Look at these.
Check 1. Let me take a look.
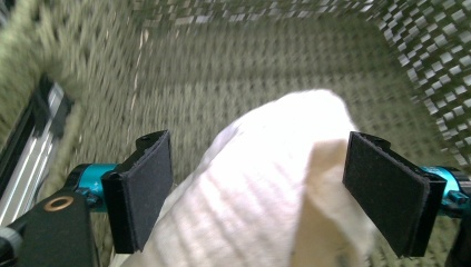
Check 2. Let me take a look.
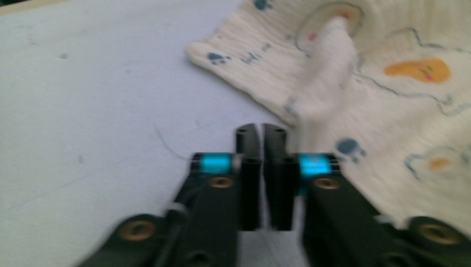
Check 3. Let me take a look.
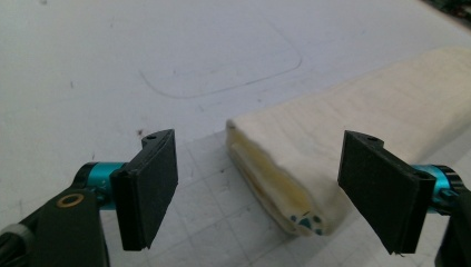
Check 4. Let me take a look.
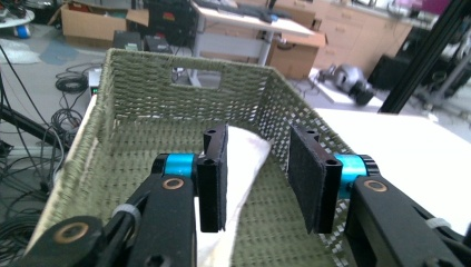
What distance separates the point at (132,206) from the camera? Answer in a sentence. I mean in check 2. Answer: From the lens, the point at (132,206) is about 11.3 cm away.
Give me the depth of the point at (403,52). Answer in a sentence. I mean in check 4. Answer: The distance from the camera to the point at (403,52) is 337.3 cm.
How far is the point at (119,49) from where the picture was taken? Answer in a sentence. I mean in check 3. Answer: As far as I can tell, the point at (119,49) is 17.7 cm from the camera.
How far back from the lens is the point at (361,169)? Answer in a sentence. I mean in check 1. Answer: The z-distance from the camera to the point at (361,169) is 9.2 cm.
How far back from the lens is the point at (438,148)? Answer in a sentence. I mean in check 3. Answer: As far as I can tell, the point at (438,148) is 18.6 cm from the camera.
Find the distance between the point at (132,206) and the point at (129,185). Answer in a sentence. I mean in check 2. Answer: The distance from the point at (132,206) to the point at (129,185) is 1.1 cm.
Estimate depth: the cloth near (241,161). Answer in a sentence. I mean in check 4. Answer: The depth of the cloth near (241,161) is 32.6 cm.
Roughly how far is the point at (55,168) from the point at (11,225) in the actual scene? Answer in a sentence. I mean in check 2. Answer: The distance separating the point at (55,168) and the point at (11,225) is roughly 2.9 cm.
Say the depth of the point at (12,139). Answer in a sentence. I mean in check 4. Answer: Looking through the camera, the point at (12,139) is about 112.5 cm away.
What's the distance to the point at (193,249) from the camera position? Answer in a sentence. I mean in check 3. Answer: The depth of the point at (193,249) is 10.8 cm.
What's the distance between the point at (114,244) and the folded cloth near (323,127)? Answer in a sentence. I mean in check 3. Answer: The vector from the point at (114,244) to the folded cloth near (323,127) has a length of 11.2 cm.
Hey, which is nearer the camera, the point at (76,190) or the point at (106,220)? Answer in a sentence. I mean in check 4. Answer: Comparing the point at (76,190) and the point at (106,220), the smaller distance from the camera belongs to the point at (76,190).
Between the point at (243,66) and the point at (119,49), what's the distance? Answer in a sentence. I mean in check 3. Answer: The vector from the point at (243,66) to the point at (119,49) has a length of 9.4 cm.
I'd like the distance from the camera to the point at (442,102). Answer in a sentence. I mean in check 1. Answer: In camera coordinates, the point at (442,102) has a depth of 18.9 cm.
